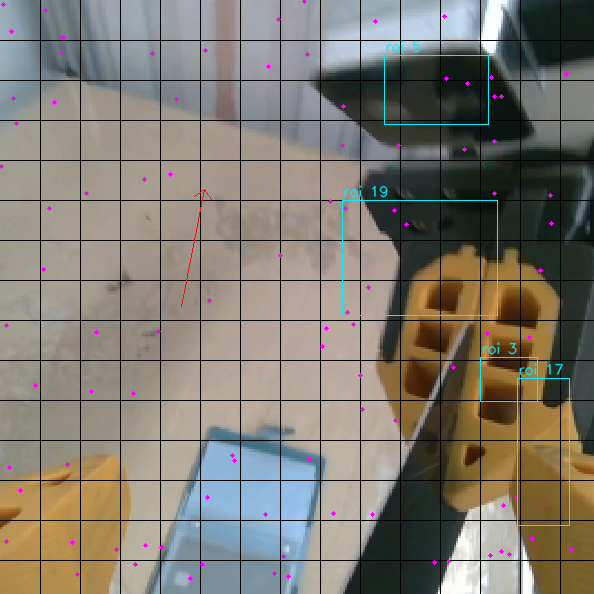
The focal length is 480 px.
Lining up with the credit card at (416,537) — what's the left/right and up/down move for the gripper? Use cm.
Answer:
2.5 cm right, 3.4 cm down
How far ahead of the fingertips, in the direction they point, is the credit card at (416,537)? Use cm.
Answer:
approx. 1.1 cm
